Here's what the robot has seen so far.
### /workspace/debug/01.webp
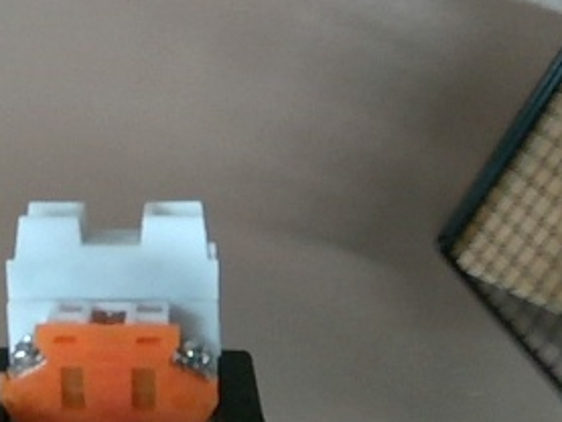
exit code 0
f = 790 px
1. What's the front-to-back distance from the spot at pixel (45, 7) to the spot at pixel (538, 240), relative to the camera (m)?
around 0.072 m
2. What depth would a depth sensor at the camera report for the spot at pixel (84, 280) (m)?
around 0.137 m
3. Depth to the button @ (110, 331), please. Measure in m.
around 0.131 m
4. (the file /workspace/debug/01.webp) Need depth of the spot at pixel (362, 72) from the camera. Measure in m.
around 0.451 m
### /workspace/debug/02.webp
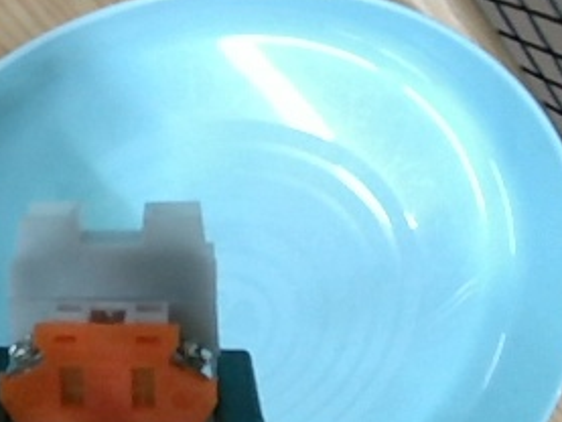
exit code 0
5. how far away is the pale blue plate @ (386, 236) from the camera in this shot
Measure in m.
around 0.219 m
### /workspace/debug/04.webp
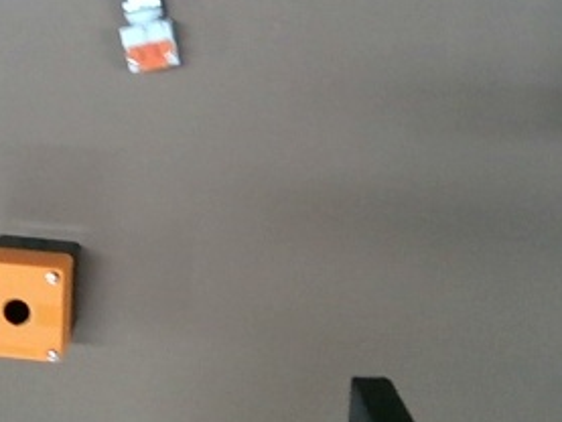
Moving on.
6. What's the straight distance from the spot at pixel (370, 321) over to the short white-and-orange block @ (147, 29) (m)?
around 0.300 m
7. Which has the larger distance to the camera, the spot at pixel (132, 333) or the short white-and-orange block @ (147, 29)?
the spot at pixel (132, 333)
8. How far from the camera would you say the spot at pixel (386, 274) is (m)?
around 0.663 m
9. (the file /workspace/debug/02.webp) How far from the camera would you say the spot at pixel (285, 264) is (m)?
around 0.215 m
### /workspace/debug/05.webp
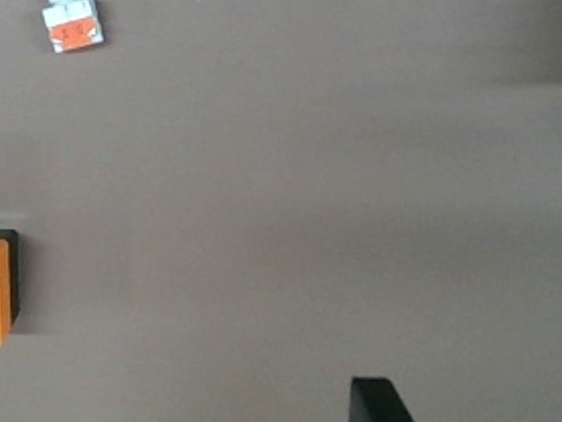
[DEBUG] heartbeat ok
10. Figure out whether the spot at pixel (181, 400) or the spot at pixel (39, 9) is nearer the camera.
the spot at pixel (39, 9)
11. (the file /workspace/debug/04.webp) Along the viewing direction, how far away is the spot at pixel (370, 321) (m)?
around 0.674 m
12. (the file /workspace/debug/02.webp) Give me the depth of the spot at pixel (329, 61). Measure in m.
around 0.192 m
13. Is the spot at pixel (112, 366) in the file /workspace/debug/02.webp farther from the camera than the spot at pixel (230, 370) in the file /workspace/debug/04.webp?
no
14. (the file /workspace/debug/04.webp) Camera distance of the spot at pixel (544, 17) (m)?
around 0.608 m
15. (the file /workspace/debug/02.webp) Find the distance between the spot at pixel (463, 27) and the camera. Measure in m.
around 0.207 m
